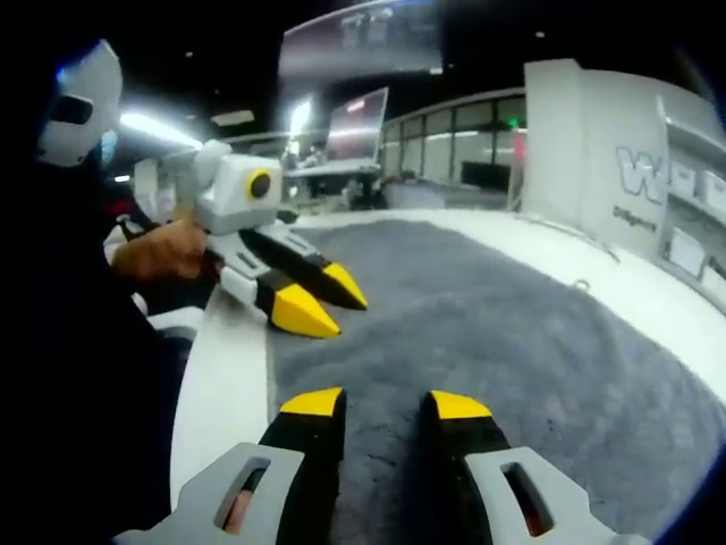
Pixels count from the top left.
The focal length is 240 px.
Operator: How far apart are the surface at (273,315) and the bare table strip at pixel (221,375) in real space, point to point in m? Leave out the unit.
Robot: 0.06
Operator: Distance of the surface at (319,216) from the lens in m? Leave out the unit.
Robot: 0.62
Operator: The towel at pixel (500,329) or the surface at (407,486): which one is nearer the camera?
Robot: surface at (407,486)
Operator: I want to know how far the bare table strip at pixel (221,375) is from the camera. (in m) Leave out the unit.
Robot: 0.13
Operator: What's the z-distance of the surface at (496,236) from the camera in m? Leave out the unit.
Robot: 0.48
